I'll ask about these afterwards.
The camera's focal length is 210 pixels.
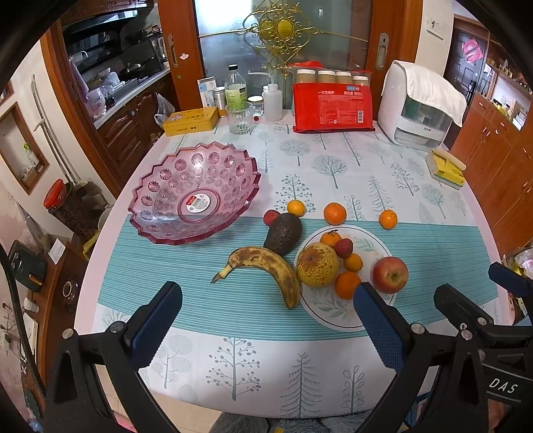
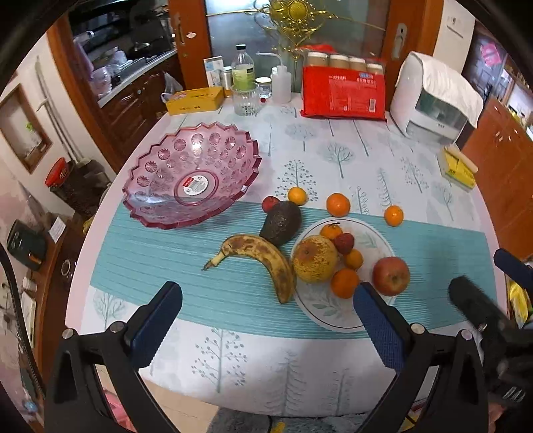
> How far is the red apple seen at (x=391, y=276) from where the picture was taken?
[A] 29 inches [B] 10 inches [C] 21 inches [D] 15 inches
B
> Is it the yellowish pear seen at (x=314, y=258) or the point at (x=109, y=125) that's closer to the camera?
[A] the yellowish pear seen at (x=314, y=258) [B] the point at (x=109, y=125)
A
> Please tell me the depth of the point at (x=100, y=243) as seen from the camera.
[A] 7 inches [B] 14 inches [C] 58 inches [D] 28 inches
B
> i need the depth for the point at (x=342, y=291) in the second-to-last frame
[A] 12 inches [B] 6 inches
A
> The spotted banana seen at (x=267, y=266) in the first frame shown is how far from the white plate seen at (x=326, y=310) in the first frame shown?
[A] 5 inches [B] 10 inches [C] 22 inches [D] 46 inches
A
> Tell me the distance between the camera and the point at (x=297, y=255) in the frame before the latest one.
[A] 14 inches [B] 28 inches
A
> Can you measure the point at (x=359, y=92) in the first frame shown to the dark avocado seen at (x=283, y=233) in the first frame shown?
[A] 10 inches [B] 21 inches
B
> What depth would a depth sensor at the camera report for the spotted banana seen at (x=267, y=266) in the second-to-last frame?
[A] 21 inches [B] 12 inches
B
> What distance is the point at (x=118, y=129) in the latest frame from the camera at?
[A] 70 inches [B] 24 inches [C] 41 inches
C
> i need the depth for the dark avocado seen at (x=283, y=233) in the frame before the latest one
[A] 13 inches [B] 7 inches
A
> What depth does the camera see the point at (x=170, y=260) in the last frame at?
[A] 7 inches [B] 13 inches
B
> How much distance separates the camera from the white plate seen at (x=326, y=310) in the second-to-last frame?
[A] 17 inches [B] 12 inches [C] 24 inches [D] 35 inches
B
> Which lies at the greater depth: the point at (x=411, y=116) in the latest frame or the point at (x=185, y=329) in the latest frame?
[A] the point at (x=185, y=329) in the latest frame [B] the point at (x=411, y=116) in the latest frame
B
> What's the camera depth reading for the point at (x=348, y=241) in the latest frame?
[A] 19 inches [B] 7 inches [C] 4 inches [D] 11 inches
D
